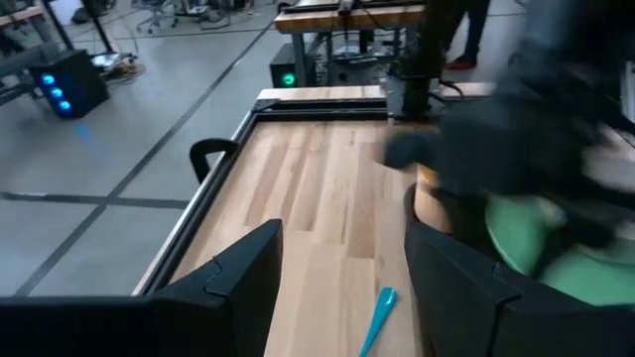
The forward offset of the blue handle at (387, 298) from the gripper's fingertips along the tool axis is 219 mm.
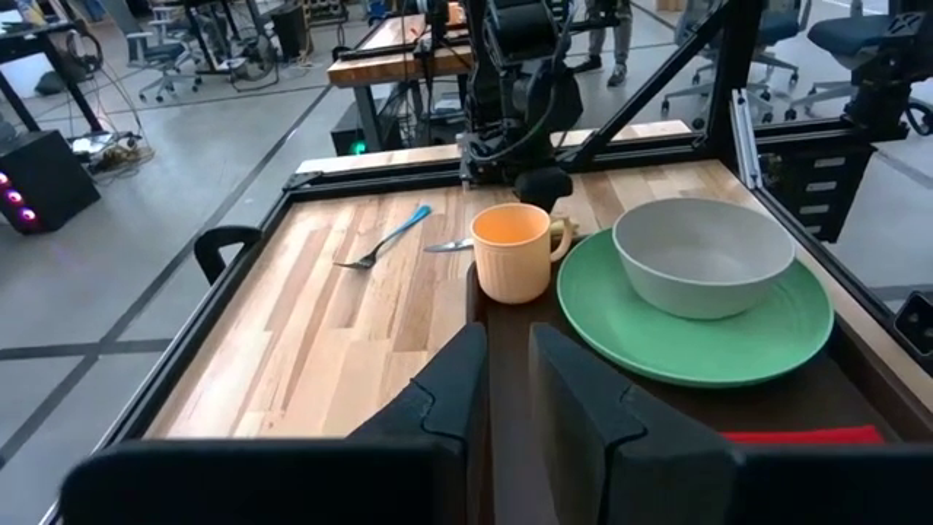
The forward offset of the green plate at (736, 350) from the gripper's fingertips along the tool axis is 289 mm.
